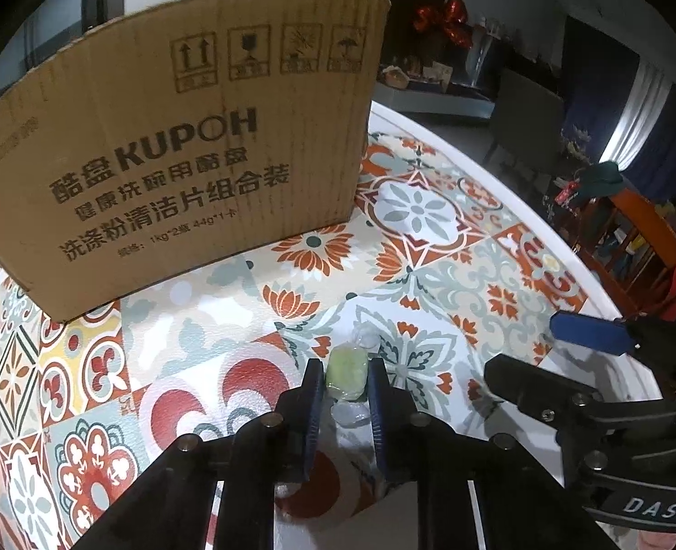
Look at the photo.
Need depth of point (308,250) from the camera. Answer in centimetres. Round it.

18

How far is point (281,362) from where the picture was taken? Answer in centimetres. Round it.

13

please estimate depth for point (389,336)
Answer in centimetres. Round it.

15

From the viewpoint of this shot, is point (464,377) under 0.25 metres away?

Yes.

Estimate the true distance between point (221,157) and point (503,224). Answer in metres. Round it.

0.23

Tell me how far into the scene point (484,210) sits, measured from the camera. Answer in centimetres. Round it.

23

